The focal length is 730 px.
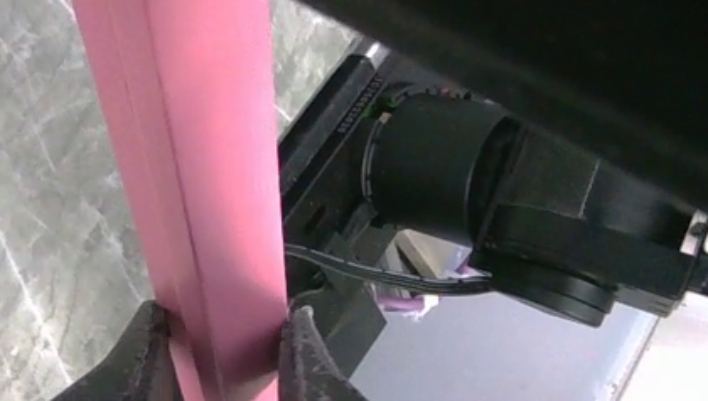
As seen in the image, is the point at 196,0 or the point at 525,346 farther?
the point at 525,346

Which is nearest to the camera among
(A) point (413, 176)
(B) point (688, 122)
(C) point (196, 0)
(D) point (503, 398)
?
(B) point (688, 122)

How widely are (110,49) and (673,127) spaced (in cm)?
6.5

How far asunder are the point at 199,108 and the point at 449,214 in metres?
0.23

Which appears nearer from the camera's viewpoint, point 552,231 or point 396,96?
point 552,231

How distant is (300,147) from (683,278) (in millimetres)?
151

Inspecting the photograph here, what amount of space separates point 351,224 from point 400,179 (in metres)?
0.03

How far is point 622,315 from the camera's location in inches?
28.09

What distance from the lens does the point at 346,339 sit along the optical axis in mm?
364

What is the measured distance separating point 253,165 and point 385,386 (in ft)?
1.09

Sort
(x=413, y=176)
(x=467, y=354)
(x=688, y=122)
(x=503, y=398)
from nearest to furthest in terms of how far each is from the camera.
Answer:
(x=688, y=122) → (x=413, y=176) → (x=467, y=354) → (x=503, y=398)

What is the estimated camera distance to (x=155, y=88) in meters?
0.08

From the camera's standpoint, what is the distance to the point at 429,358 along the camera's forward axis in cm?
44.1

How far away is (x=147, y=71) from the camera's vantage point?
0.08 m

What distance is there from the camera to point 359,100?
328 millimetres

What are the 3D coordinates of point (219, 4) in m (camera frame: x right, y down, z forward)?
(-0.015, -0.022, 0.082)

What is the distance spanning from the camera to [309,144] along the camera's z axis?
313mm

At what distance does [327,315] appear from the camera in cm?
34.3

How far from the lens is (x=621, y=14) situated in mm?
39

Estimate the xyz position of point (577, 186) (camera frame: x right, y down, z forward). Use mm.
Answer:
(74, -4, 257)

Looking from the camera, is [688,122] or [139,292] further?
[139,292]

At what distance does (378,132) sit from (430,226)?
47 millimetres

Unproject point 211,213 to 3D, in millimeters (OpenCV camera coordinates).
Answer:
(-20, 2, 99)
